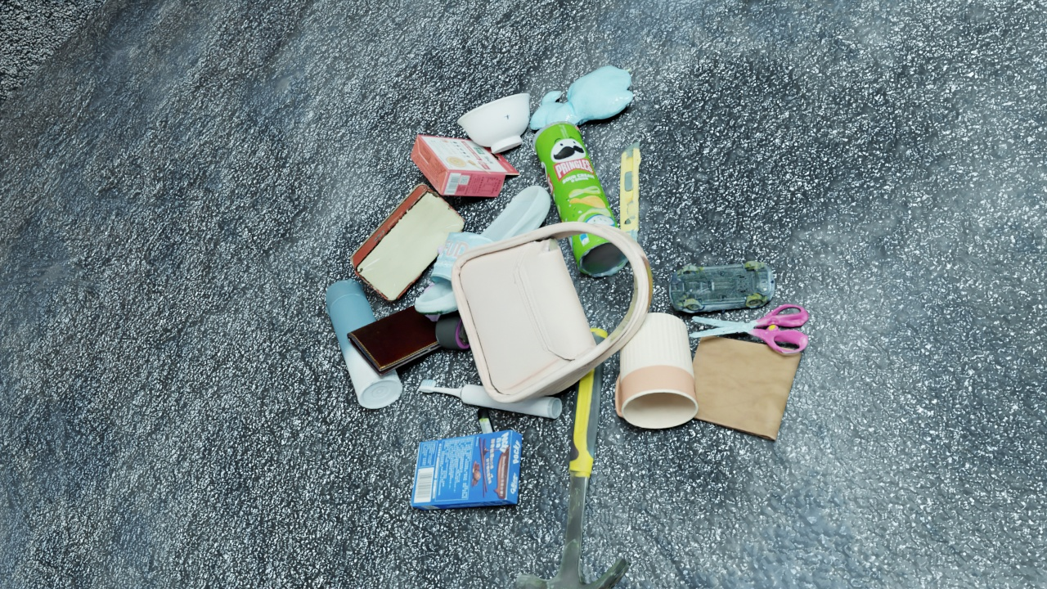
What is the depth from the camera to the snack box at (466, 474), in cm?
93.5
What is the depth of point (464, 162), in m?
1.126
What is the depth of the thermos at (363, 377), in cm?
111.2
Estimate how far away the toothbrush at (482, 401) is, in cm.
98.4
